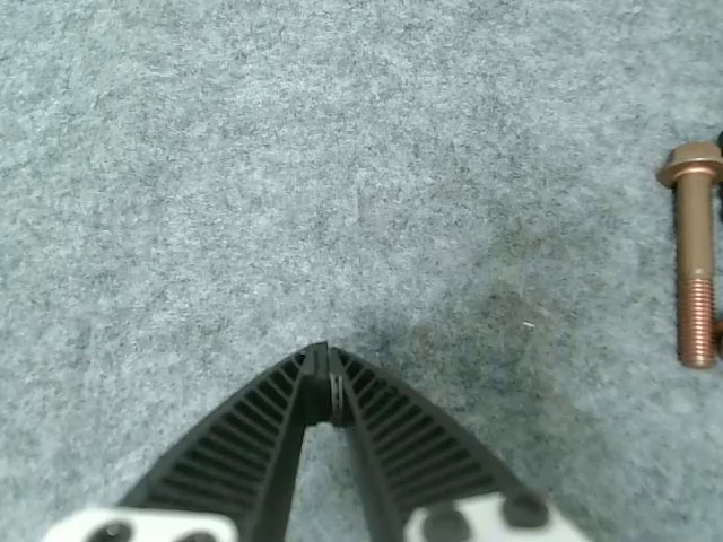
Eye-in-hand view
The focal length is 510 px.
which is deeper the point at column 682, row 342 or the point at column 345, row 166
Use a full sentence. Between the point at column 682, row 342 and the point at column 345, row 166, the object deeper in the scene is the point at column 345, row 166.
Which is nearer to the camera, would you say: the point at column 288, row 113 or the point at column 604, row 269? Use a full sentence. Depth-wise, of the point at column 288, row 113 and the point at column 604, row 269, the nearer is the point at column 604, row 269.
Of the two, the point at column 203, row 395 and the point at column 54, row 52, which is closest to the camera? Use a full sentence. Weighing the point at column 203, row 395 against the point at column 54, row 52 for camera distance, the nearer is the point at column 203, row 395.
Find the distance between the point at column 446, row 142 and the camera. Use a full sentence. In camera coordinates, the point at column 446, row 142 has a depth of 19.5 cm.
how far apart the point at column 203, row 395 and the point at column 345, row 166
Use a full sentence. The distance of the point at column 203, row 395 from the point at column 345, row 166 is about 9.6 cm.
